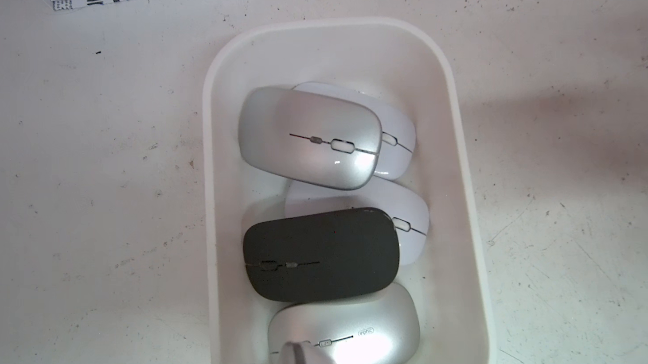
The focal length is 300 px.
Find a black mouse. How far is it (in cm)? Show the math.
Pixel: (320, 256)
Endpoints: (246, 268), (398, 245)
Apparent span = sqrt((398 - 246)^2 + (268 - 245)^2) = 154 px
Real span: about 10.9 cm
Distance = focal length * real span / apparent span = 300 * 10.9 / 154 = 21.2 cm
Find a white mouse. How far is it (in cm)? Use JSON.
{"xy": [397, 125], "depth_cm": 23.2}
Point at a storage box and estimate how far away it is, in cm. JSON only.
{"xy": [376, 55], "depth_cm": 22.1}
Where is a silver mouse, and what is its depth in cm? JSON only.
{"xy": [364, 330], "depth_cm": 20.8}
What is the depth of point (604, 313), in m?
0.238
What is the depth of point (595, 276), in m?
0.242
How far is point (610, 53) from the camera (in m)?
0.273
